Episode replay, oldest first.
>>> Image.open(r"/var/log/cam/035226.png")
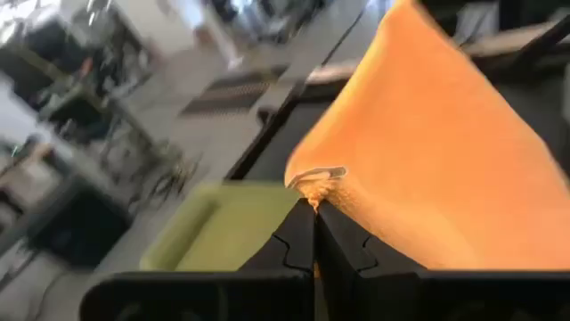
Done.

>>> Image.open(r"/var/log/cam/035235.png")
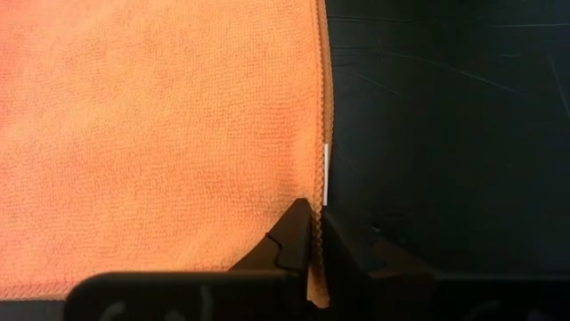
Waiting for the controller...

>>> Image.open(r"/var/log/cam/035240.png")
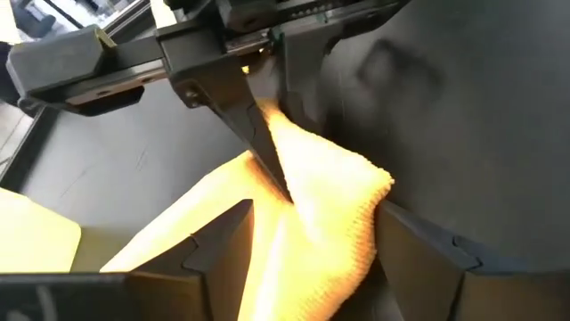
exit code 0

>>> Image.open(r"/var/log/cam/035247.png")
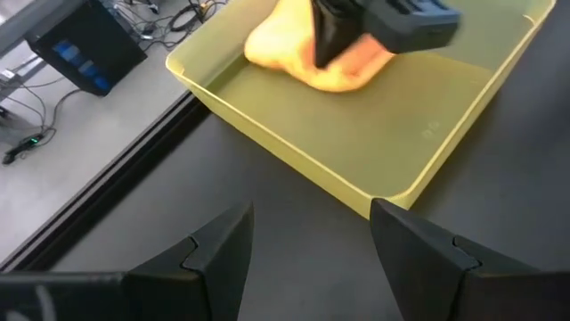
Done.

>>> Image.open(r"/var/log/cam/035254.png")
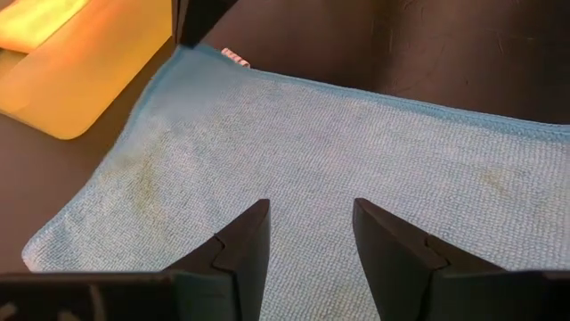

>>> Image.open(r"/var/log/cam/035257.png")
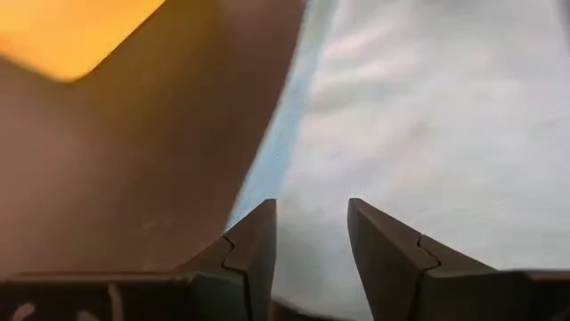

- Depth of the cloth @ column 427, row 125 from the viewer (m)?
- Approx. 0.16 meters
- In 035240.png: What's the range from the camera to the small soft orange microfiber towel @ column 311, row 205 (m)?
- Approx. 0.12 meters
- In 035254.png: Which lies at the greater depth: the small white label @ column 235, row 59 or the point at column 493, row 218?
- The small white label @ column 235, row 59
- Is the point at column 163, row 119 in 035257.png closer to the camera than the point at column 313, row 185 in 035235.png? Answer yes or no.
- No
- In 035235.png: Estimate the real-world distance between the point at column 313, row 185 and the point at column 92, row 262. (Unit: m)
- Approx. 0.10 meters
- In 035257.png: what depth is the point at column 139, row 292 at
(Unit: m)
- Approx. 0.04 meters
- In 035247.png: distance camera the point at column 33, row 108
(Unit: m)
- Approx. 2.37 meters
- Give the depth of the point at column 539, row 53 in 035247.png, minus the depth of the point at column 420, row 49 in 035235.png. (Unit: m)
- 0.12 meters
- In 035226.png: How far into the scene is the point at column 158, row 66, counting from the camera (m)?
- Approx. 4.50 meters
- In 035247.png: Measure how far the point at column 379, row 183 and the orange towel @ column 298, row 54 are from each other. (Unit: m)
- Approx. 0.15 meters
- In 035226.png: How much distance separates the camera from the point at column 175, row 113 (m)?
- Approx. 3.80 meters
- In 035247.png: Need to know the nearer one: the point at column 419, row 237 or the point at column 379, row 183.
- The point at column 419, row 237
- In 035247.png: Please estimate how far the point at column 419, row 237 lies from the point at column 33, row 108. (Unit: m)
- Approx. 3.18 meters
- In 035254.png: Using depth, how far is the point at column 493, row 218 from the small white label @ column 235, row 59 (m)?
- Approx. 0.22 meters
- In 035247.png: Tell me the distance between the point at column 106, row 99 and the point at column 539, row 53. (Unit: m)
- Approx. 2.49 meters
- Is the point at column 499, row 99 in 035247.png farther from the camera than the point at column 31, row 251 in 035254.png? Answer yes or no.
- Yes
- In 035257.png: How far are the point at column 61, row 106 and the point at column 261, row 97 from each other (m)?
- Approx. 0.14 meters
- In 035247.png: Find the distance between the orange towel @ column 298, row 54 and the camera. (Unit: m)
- Approx. 0.28 meters
